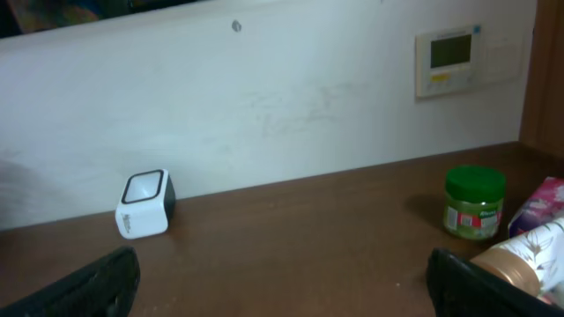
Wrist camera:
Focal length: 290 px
1. Scanning the photo from top to bottom, do you reach the green-lidded jar before the tan cap @ (498,261)?
yes
2. Rotate the picture 90 degrees clockwise: which edge, bottom or top, is the green-lidded jar now closer to?
bottom
3. If pixels are streamed from the bottom row upward, does the tan cap @ (498,261) arrive before the green-lidded jar?
yes
4. To touch the green-lidded jar, would the camera have to travel farther than the tan cap @ (498,261) is from it?
yes
5. Does a leftward nudge carry the green-lidded jar toward the centre or away from the centre of the image?
toward the centre
